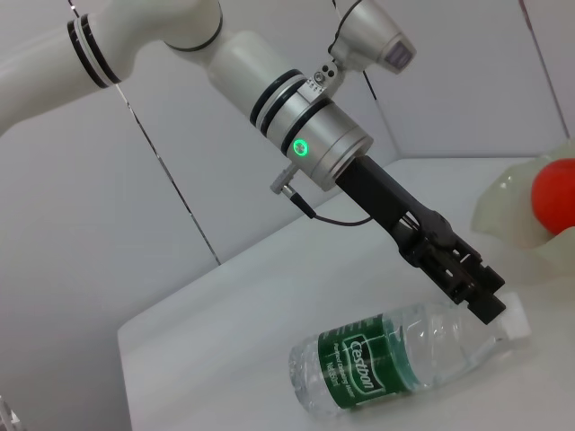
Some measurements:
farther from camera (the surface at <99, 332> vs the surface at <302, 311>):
the surface at <99, 332>
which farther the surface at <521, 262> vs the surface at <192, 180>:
the surface at <192, 180>
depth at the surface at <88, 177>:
0.877 meters
